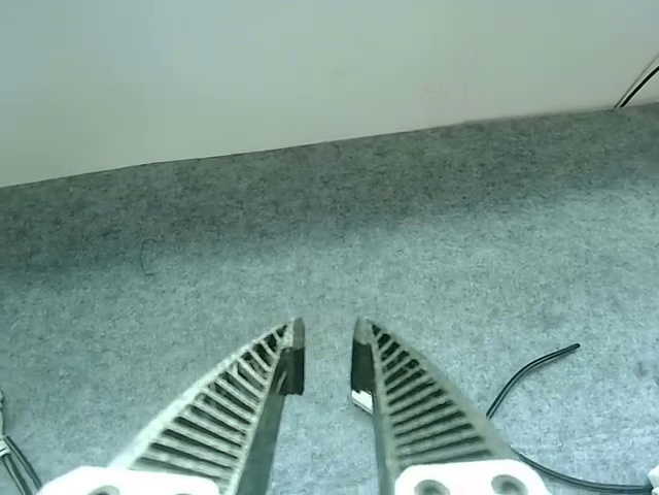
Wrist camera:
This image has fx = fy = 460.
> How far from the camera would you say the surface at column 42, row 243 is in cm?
40.3 centimetres
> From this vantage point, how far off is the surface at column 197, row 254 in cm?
40.1 centimetres
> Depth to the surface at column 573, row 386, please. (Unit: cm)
36.1 centimetres
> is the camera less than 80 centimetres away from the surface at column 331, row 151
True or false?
True
